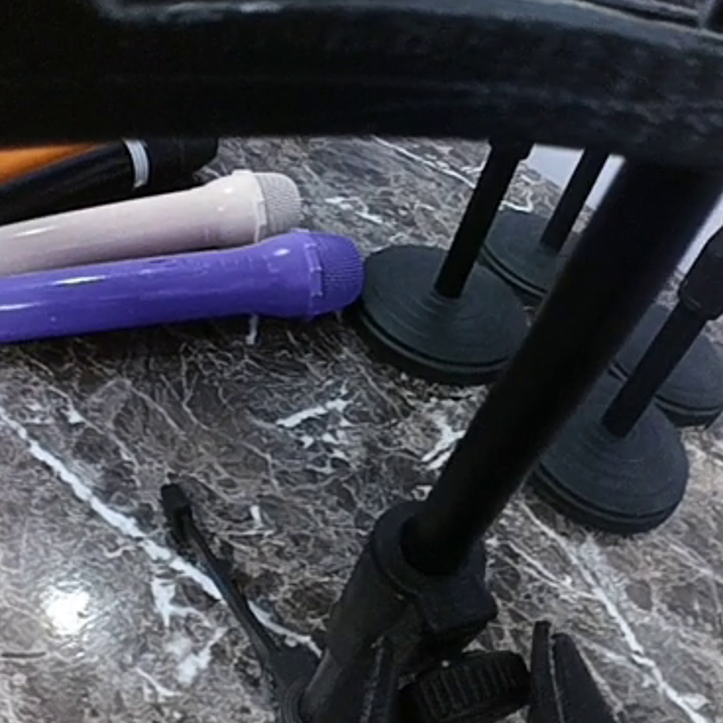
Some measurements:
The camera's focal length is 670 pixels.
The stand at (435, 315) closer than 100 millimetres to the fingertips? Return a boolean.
false
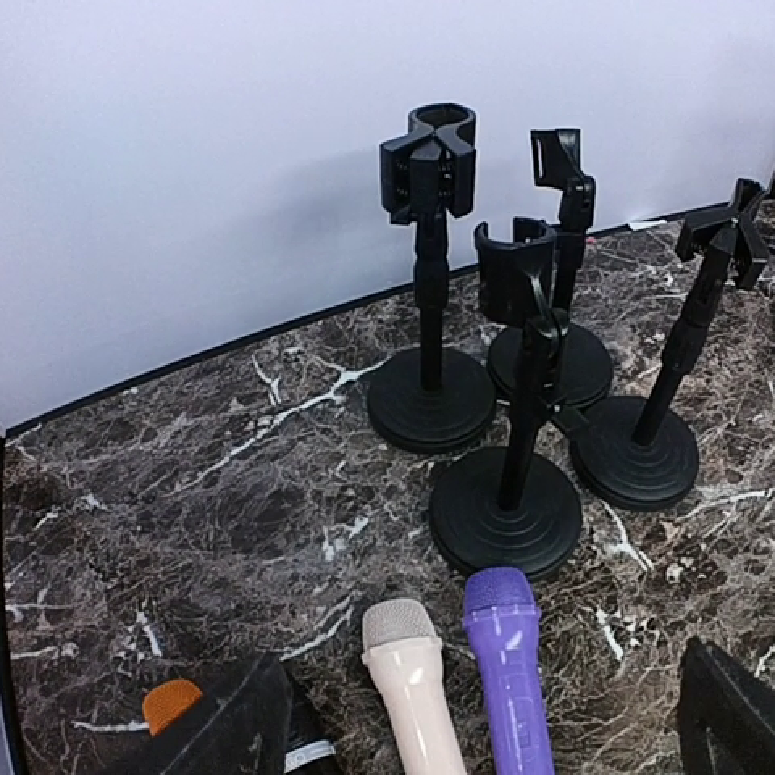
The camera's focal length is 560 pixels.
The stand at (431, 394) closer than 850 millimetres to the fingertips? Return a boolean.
true
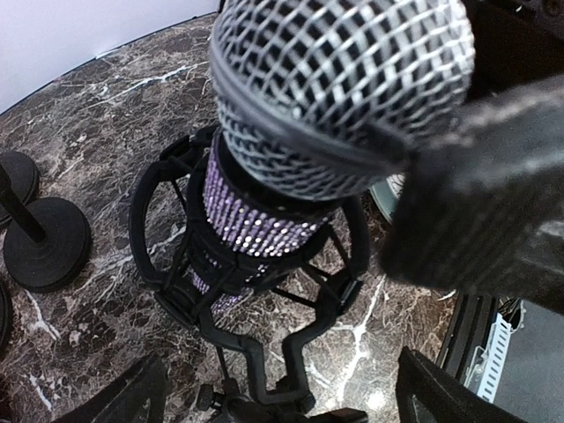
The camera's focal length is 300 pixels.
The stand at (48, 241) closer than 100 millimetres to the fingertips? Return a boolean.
false
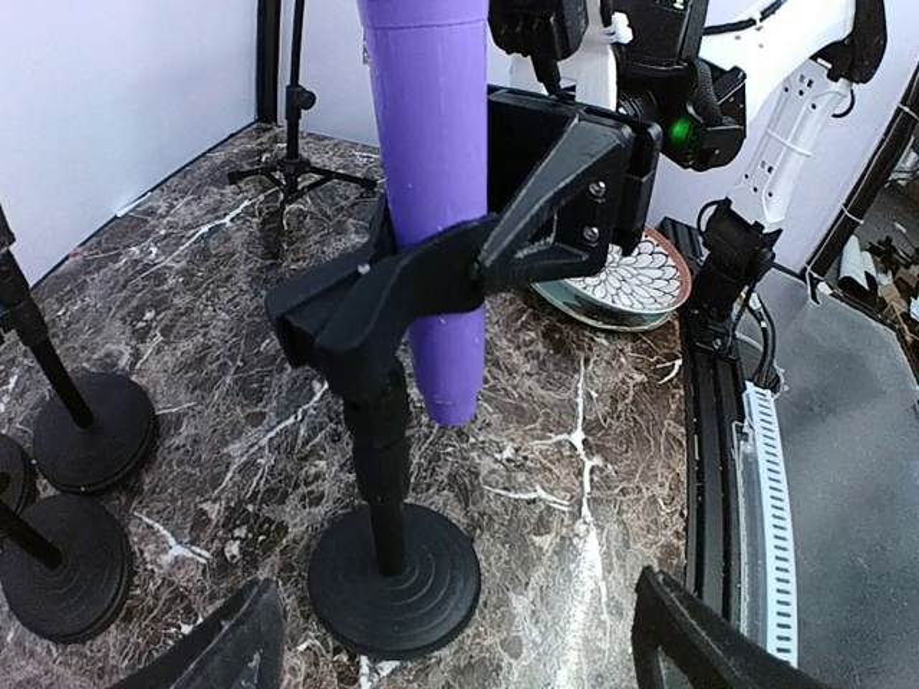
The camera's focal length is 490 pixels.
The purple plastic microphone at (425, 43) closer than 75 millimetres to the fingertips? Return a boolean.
false
